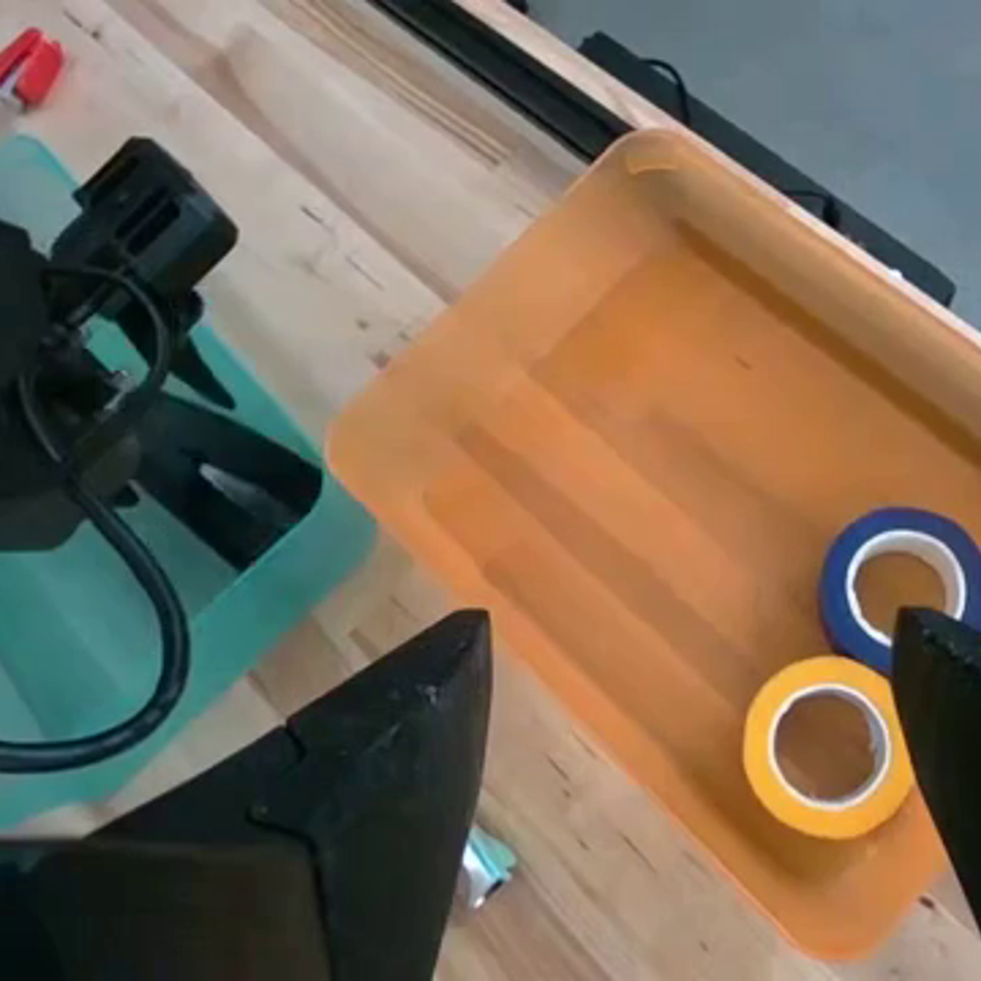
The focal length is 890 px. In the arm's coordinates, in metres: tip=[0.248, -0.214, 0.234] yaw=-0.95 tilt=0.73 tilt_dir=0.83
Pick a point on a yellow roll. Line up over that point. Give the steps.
Yellow roll: pixel (832, 745)
Going straight down, the gripper lands at: (763, 755)
Error right in the picture ≈ 0.026 m
Error up in the picture ≈ 0.005 m
Picture right, in the arm's axes = (cos(yaw), sin(yaw)) = (cos(-0.95), sin(-0.95)) = (0.582, -0.813)
Picture up, in the arm's axes = (-sin(yaw), cos(yaw)) = (0.813, 0.582)
Move = error right × picture right + error up × picture up = 0.026 × (0.582, -0.813) + 0.005 × (0.813, 0.582) = (0.019, -0.018) m
Goal = tip + move = (0.248, -0.214) + (0.019, -0.018) = (0.267, -0.232) m
Distance to move = √(0.019² + (-0.018)²) = 0.026 m
Lined up before the move (within 0.02 m)? 0.026 ≥ 0.02, so no
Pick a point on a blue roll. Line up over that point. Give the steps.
Blue roll: pixel (906, 581)
Going straight down, the gripper lands at: (763, 755)
Error right in the picture ≈ 0.058 m
Error up in the picture ≈ 0.067 m
Picture right, in the arm's axes = (cos(yaw), sin(yaw)) = (cos(-0.95), sin(-0.95)) = (0.582, -0.813)
Picture up, in the arm's axes = (-sin(yaw), cos(yaw)) = (0.813, 0.582)
Move = error right × picture right + error up × picture up = 0.058 × (0.582, -0.813) + 0.067 × (0.813, 0.582) = (0.088, -0.008) m
Goal = tip + move = (0.248, -0.214) + (0.088, -0.008) = (0.336, -0.222) m
Distance to move = √(0.088² + (-0.008)²) = 0.088 m
Lined up before the move (within 0.02 m)? 0.088 ≥ 0.02, so no
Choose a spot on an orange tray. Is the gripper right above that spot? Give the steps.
Orange tray: pixel (606, 437)
Going straight down, the gripper lands at: (763, 755)
Error right in the picture ≈ -0.060 m
Error up in the picture ≈ 0.134 m
Picture right, in the arm's axes = (cos(yaw), sin(yaw)) = (cos(-0.95), sin(-0.95)) = (0.582, -0.813)
Picture up, in the arm's axes = (-sin(yaw), cos(yaw)) = (0.813, 0.582)
Move = error right × picture right + error up × picture up = -0.060 × (0.582, -0.813) + 0.134 × (0.813, 0.582) = (0.074, 0.127) m
Goal = tip + move = (0.248, -0.214) + (0.074, 0.127) = (0.322, -0.087) m
Distance to move = √(0.074² + 0.127²) = 0.147 m
Lined up (within 0.02 m)? 0.147 ≥ 0.02, so no
